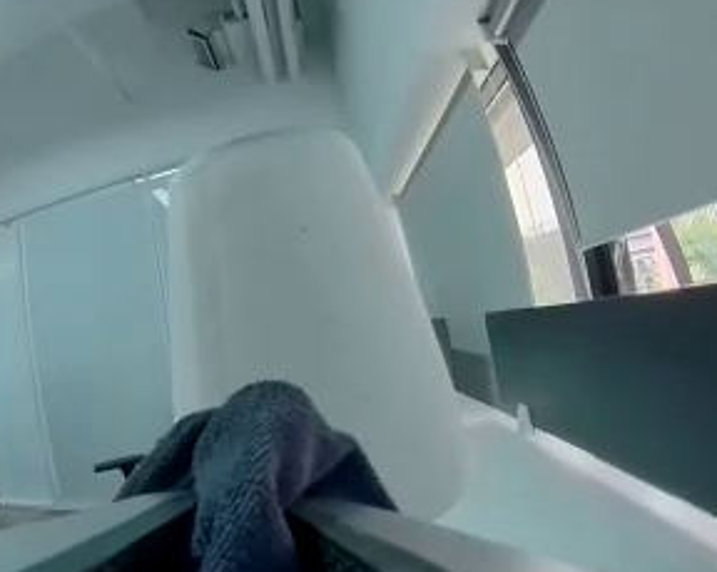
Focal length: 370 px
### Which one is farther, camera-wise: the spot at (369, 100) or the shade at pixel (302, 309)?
Probably the spot at (369, 100).

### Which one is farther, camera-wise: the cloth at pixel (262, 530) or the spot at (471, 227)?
Probably the spot at (471, 227).

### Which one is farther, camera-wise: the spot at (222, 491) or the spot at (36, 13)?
Probably the spot at (36, 13).

